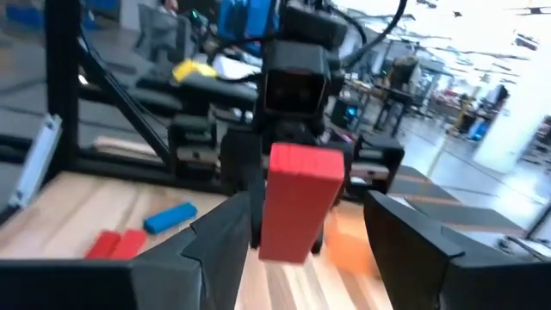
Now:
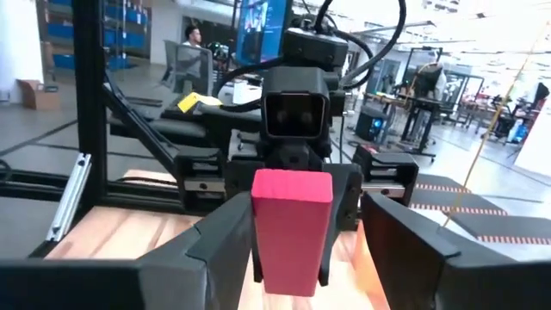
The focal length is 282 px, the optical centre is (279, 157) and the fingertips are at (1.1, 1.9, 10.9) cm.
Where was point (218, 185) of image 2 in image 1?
[211, 155]
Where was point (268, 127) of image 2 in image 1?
[266, 101]
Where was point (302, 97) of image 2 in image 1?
[302, 75]
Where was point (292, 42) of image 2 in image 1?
[294, 17]
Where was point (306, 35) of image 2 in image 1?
[306, 11]
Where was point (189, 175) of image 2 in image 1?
[182, 144]
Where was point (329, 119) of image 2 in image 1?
[326, 99]
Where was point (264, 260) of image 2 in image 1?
[265, 229]
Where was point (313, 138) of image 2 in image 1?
[309, 116]
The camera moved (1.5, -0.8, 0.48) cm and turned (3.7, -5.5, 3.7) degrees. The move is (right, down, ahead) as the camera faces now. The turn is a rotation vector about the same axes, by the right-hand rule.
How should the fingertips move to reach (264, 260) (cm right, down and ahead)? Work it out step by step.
Same point in image 1: (265, 229)
Lens distortion: small
Without the rotation = (265, 229) rotated by (-3.7, 5.5, -3.7) degrees = (297, 249)
Shift in x = 297 - 264 = 33 px
Pixels from centre = 297 - 279 = 18 px
Depth = (focal length * move right - pixels from centre * move ahead) / shift = (282 * 1.5 - 18 * 0.48) / 33 = (423 - 8.64) / 33 = 414.36 / 33 = 12.6 cm
Right of the camera = (x - centre x) * depth / focal length = (264 - 279) * 12.6 / 282 = -0.7 cm
Down from the camera = (y - centre y) * depth / focal length = (260 - 157) * 12.6 / 282 = 4.6 cm
From the fingertips = (right, down, depth) - fingertips = (-0.7, 4.6, 12.6) - (1.1, 1.9, 10.9) = (-1.8, 2.7, 1.7) cm
If I closed now, would that point be between the fingertips? no
